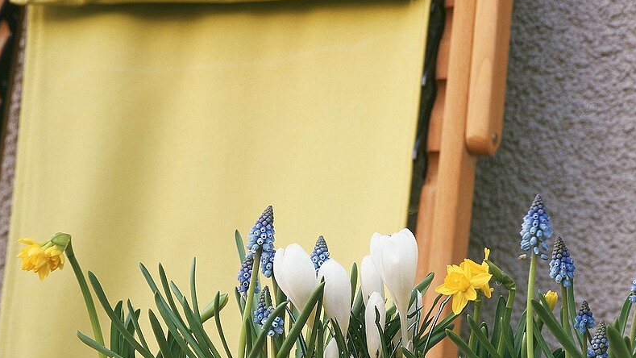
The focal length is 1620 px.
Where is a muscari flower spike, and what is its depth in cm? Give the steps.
Position in the image: (263, 240)
Opposite edges: (265, 209), (266, 277)
Size in pixels = √((266 - 265)² + (277 - 209)²) = 68 px
True size ≈ 4.9 cm
Distance from the camera = focal length · true size / size in pixels = 1620 · 4.9 / 68 = 116.7 cm
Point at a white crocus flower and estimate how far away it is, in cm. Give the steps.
Position in the image: (396, 265)
Opposite edges: (392, 234), (405, 320)
Size in pixels = √((405 - 392)² + (320 - 234)²) = 87 px
True size ≈ 5.9 cm
Distance from the camera = focal length · true size / size in pixels = 1620 · 5.9 / 87 = 109.9 cm
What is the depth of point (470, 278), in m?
1.072
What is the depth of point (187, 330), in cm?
117.1
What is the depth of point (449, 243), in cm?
152.5
